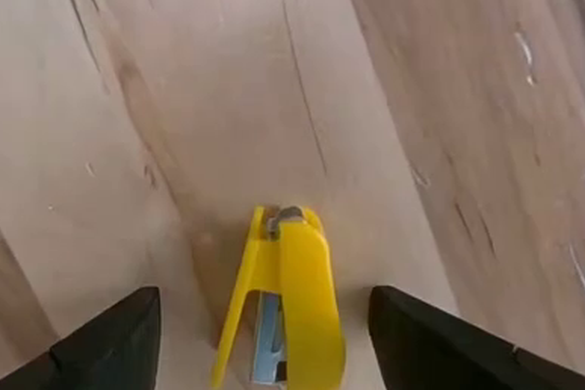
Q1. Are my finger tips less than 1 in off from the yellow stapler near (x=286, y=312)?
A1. Yes

